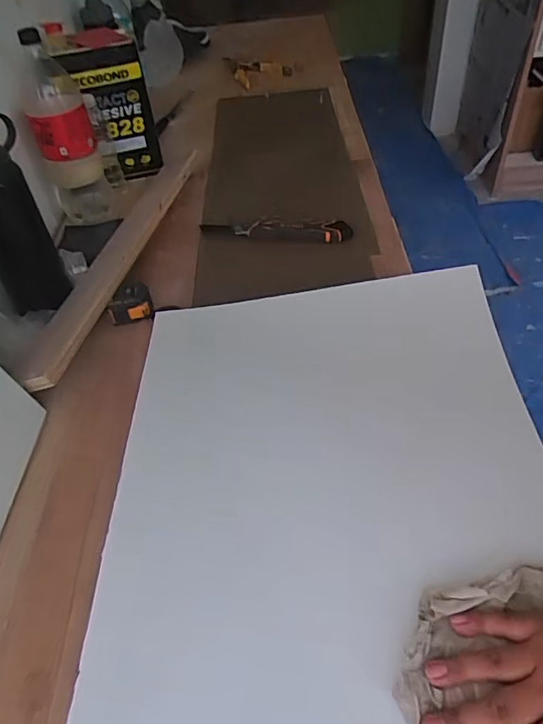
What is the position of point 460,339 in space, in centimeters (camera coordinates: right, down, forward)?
(25.5, -3.0, 69.8)

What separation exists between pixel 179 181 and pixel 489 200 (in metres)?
1.525

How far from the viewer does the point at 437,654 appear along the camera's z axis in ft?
1.306

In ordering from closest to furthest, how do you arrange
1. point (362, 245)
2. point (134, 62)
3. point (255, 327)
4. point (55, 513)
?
point (55, 513) < point (255, 327) < point (362, 245) < point (134, 62)

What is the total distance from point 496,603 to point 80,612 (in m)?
0.360

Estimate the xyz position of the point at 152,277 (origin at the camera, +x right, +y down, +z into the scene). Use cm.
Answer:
(-18.6, -13.2, 81.0)

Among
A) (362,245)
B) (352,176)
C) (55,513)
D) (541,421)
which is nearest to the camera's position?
(55,513)

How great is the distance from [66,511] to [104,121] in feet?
2.445

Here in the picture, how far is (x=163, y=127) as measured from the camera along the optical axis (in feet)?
3.989

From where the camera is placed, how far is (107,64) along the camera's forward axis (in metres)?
0.930

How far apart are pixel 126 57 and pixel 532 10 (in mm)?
1483

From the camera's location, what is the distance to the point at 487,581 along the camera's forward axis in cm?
42.8

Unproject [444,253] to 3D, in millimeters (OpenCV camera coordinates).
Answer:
(613, -383, 1830)

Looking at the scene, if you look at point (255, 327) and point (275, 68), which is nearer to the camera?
point (255, 327)

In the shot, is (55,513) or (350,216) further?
(350,216)

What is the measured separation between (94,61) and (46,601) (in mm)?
883

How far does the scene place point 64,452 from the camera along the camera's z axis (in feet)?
1.973

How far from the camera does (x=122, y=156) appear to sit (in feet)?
3.369

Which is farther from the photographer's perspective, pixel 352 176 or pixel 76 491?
pixel 352 176

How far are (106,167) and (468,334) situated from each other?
2.439 ft

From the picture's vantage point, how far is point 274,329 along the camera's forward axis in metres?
0.713

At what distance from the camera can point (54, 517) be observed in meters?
0.542

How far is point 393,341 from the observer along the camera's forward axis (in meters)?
0.714
